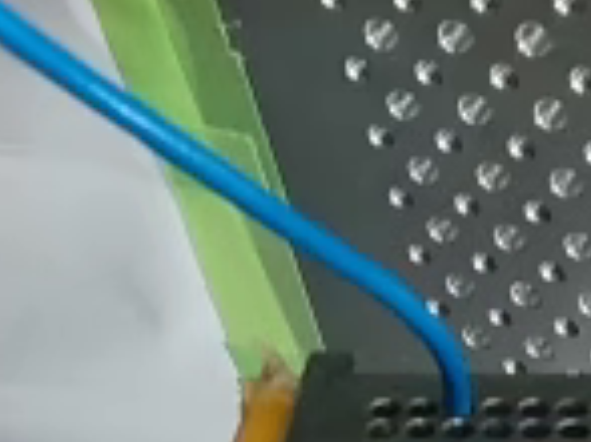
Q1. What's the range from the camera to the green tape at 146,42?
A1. Approximately 332 mm.

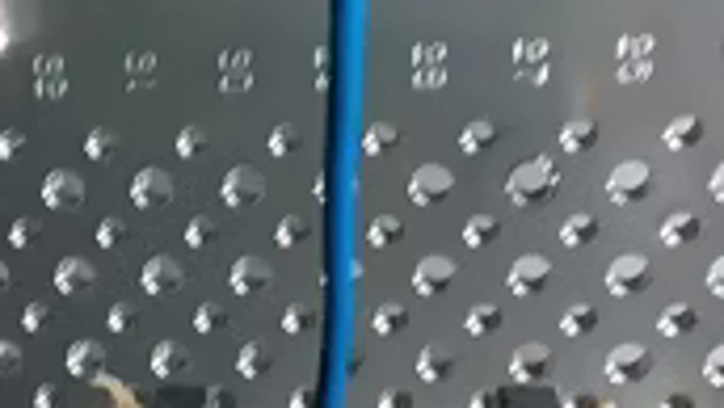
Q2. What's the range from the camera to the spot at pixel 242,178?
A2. Approximately 268 mm.

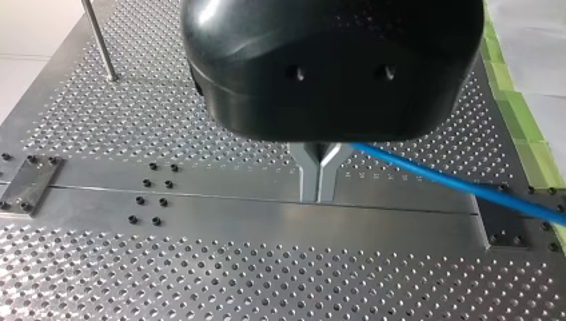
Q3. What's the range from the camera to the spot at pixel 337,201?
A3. Approximately 545 mm.

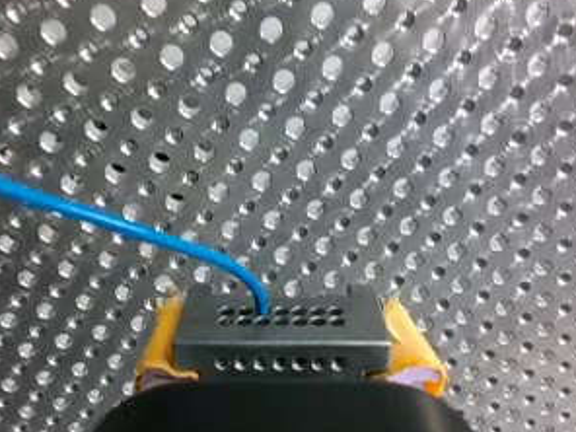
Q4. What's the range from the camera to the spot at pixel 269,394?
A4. Approximately 83 mm.

